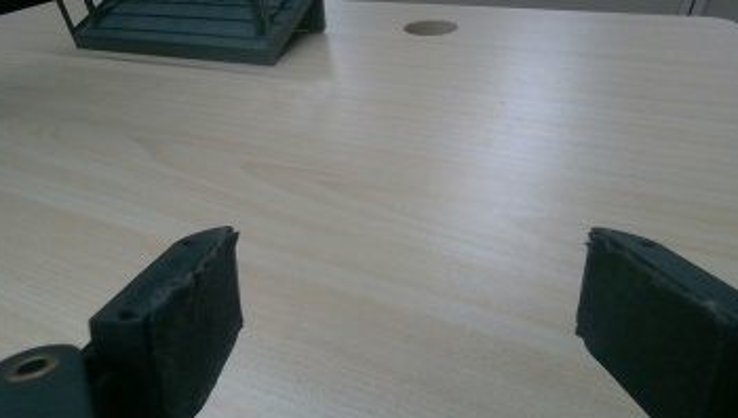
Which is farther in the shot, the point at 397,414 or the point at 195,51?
the point at 195,51

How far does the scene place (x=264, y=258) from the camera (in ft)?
0.639

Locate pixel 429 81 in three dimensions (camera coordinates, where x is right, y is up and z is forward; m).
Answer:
(0.044, 0.093, 0.335)

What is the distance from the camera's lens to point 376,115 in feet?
0.973

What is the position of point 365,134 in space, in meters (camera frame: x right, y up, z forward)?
(-0.002, 0.045, 0.277)

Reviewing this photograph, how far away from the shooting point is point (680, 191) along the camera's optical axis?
22.0 centimetres

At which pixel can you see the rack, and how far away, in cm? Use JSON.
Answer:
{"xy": [188, 15], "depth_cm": 41.3}

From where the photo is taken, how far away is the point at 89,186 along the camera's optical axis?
9.70 inches

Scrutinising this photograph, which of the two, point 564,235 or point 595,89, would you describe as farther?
point 595,89

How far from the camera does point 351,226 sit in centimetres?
20.9

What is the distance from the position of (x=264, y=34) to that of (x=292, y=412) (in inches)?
12.34

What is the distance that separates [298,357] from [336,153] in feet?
0.443

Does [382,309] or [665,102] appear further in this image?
[665,102]

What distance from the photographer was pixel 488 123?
0.924 feet

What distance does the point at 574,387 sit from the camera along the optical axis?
0.144 metres

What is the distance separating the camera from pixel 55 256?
0.202 metres

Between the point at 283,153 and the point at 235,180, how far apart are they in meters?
0.035

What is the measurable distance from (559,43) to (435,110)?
165 mm
